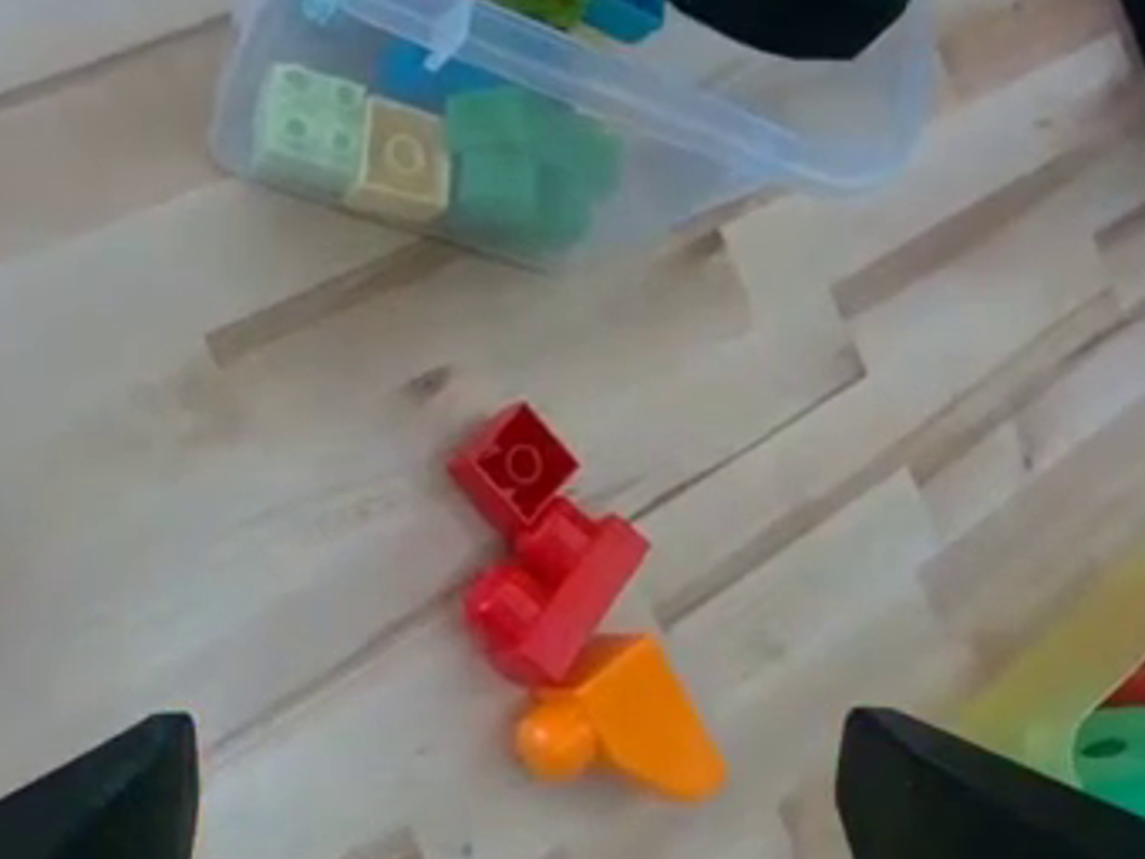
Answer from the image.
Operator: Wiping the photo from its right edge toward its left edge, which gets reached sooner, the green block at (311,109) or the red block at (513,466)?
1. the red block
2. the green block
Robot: 1
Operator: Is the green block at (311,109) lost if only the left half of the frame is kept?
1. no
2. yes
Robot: 1
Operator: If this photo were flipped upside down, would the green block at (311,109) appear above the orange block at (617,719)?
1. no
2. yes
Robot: 1
